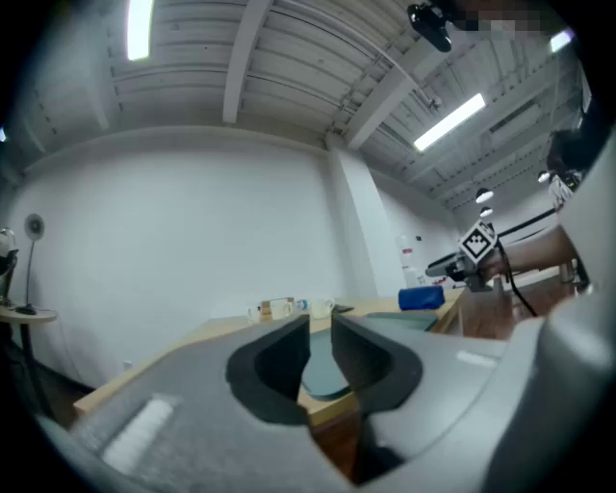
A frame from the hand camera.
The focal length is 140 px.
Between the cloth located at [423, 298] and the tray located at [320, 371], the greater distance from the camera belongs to the cloth.
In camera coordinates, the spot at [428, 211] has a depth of 291.0cm.
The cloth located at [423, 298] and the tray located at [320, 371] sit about 36.9cm from each other.
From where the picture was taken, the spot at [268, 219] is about 121.7cm away.
